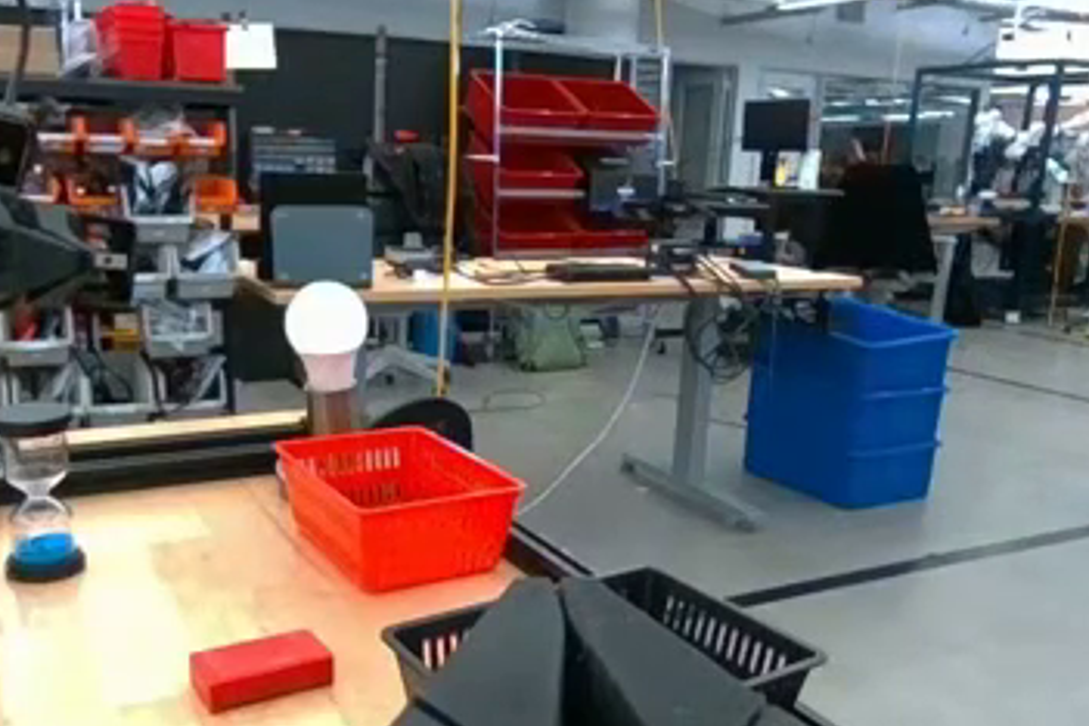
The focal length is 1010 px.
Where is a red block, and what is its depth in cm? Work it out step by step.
Pixel: (240, 674)
Edges: (192, 685), (328, 656)
Apparent span = √((328 − 192)² + (685 − 656)²) = 139 px
True span ≈ 6.4 cm
Depth = focal length × true span ÷ apparent span = 1010 × 6.4 ÷ 139 = 46.5 cm
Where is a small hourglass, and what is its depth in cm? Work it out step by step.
Pixel: (48, 560)
Edges: (30, 406), (47, 579)
Apparent span = √((47 − 30)² + (579 − 406)²) = 174 px
True span ≈ 10.2 cm
Depth = focal length × true span ÷ apparent span = 1010 × 10.2 ÷ 174 = 59.2 cm
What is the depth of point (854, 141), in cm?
530.5
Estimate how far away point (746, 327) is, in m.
3.382
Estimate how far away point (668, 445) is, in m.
3.710
